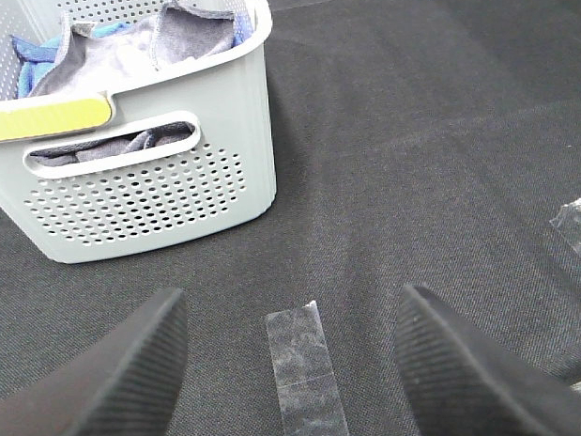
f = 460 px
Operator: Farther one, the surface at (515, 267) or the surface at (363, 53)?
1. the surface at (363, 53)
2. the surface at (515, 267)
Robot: 1
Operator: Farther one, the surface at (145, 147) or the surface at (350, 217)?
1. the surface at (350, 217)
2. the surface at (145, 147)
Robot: 1
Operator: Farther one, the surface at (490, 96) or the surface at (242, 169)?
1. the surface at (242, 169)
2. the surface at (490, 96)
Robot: 2
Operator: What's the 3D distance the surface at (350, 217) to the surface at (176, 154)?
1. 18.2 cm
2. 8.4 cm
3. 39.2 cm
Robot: 1
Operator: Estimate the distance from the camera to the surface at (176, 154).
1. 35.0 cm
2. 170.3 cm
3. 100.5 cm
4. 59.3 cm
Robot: 1
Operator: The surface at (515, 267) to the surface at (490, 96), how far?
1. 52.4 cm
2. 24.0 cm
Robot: 2
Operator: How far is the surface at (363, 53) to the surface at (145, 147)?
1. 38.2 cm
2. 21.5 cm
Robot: 1
